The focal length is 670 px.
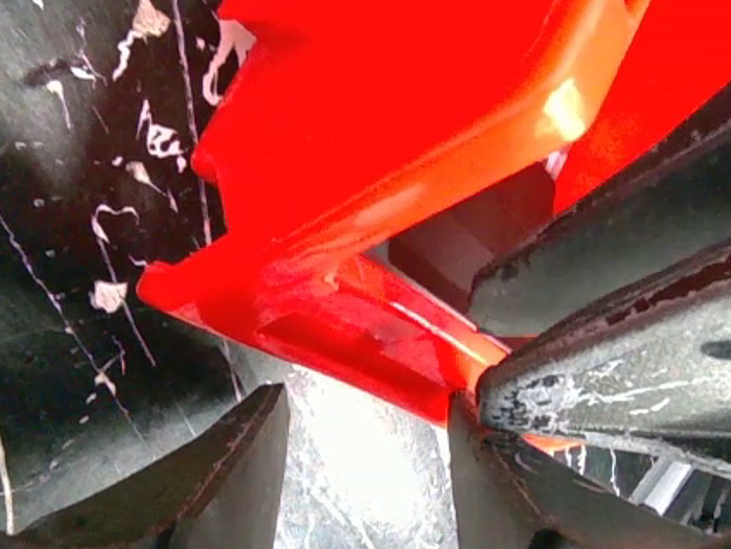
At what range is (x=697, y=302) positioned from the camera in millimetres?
84

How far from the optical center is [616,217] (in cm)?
11.1

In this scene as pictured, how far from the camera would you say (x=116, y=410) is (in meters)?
0.131

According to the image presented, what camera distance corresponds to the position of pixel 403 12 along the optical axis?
95 millimetres

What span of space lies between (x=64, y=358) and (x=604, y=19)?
0.103 m

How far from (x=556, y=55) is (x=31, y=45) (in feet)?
0.265

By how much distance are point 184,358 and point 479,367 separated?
6.1 cm

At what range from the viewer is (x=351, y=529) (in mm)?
191

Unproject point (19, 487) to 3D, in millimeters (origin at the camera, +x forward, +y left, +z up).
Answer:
(121, 64, -39)

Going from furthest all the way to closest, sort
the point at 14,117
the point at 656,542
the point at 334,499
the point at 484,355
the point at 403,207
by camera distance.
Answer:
1. the point at 334,499
2. the point at 484,355
3. the point at 14,117
4. the point at 403,207
5. the point at 656,542

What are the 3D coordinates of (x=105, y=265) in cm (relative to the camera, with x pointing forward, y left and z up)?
(12.3, 4.7, 0.1)

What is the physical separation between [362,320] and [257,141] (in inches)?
1.42

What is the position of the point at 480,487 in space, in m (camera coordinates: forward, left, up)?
(0.105, -0.018, -0.034)

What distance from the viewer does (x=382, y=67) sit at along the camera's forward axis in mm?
94

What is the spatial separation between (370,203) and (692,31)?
0.154 m

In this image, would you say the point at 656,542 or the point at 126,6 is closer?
the point at 656,542

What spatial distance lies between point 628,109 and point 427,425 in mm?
111

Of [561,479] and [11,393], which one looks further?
[11,393]

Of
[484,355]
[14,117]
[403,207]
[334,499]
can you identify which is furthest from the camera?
[334,499]

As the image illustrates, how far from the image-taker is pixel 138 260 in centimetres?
12.7

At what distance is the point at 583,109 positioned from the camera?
2.98 inches

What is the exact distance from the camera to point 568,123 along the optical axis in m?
0.076
